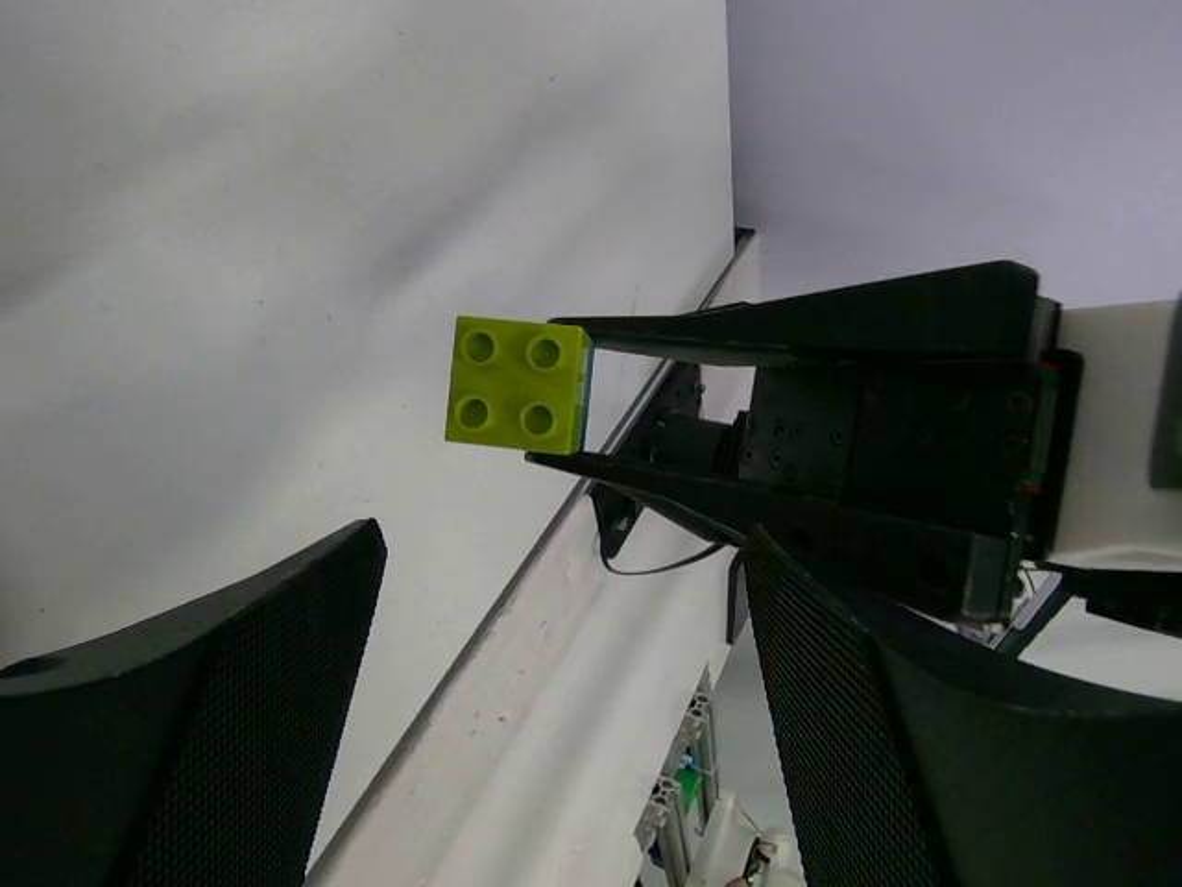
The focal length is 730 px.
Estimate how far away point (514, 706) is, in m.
0.479
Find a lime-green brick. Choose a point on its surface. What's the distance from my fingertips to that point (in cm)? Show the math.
Where the fingertips would meet: at (559, 534), depth ≈ 14.9 cm
Lime-green brick: at (519, 374), depth ≈ 17.6 cm
Forward = object depth - fingertip depth = 17.6 - 14.9 = 2.7 cm
Right of the fingertips ≈ -1.1 cm
Down from the fingertips ≈ -3.6 cm
Total distance = sqrt(forward^2 + right^2 + down^2) = sqrt(2.7^2 + (-1.1)^2 + (-3.6)^2) = 4.6 cm
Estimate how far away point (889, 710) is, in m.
0.078
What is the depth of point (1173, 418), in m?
0.149
